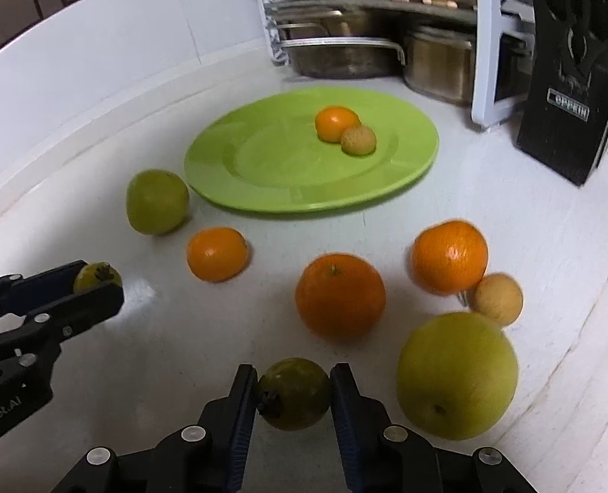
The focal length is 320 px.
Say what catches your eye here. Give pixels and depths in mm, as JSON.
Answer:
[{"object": "large yellow-green fruit", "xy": [456, 376], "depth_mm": 92}, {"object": "darker green tomato", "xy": [295, 395], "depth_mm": 101}]

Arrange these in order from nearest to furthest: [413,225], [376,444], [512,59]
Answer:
1. [376,444]
2. [413,225]
3. [512,59]

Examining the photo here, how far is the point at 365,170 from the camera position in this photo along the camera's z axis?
23.8 cm

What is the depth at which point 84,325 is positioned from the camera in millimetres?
115

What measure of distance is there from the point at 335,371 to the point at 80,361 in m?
0.167

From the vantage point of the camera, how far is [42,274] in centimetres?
12.8

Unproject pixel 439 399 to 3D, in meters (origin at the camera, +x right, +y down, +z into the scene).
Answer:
(0.047, 0.051, 0.094)

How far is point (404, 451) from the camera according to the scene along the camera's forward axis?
64 millimetres

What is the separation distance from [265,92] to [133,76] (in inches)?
8.80

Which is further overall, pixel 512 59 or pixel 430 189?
pixel 512 59

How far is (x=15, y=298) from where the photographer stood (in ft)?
0.374

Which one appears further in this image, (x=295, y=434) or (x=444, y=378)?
(x=295, y=434)

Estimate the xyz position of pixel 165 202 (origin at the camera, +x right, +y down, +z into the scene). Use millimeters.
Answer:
(-94, -32, 207)

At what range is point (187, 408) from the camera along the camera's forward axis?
5.37 inches

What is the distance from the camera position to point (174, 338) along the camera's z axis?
6.52 inches

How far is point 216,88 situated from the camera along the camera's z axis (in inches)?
18.96

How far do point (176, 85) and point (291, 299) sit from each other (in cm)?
45.9

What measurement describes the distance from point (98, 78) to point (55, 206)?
0.746 feet
